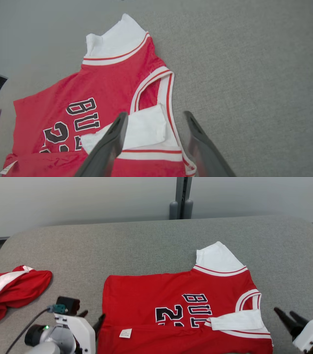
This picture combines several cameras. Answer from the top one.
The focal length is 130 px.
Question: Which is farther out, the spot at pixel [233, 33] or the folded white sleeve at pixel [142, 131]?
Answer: spot at pixel [233, 33]

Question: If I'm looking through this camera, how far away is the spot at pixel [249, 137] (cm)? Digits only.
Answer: 14.6

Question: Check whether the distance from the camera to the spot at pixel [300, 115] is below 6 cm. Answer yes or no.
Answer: no

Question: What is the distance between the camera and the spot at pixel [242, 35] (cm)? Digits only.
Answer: 19.7

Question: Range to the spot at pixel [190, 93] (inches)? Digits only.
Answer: 7.4

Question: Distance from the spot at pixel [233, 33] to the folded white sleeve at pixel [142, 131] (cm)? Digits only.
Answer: 19.0

